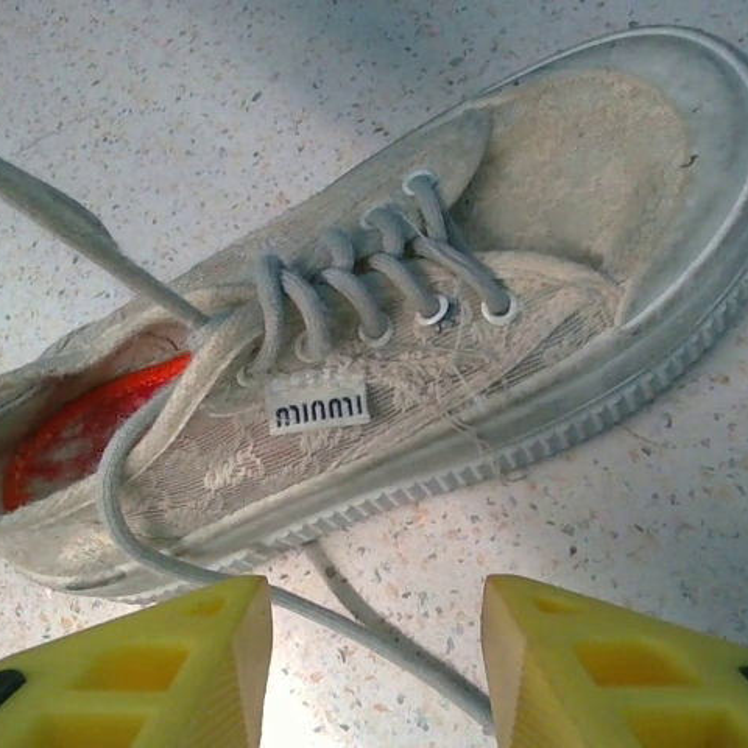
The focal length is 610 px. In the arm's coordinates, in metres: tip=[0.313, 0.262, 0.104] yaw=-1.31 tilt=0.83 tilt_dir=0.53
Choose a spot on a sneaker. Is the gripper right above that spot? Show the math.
Sneaker: at (501, 284)
Going straight down, the gripper lands at: (465, 599)
Offset right in the image ~ 0.020 m
Offset up in the image ~ 0.073 m
Image right, in the arm's axes = (cos(yaw), sin(yaw)) = (cos(-1.31), sin(-1.31)) = (0.258, -0.966)
Image up, in the arm's axes = (-sin(yaw), cos(yaw)) = (0.966, 0.258)
Move = offset right * image right + offset up * image up = 0.020 * (0.258, -0.966) + 0.073 * (0.966, 0.258) = (0.076, 0.000) m
Target = tip + move = (0.313, 0.262) + (0.076, 0.000) = (0.389, 0.262) m
Length of the move = sqrt(0.076**2 + 0.000**2) = 0.076 m
Lined up (within 0.02 m)? 0.076 >= 0.02, so no
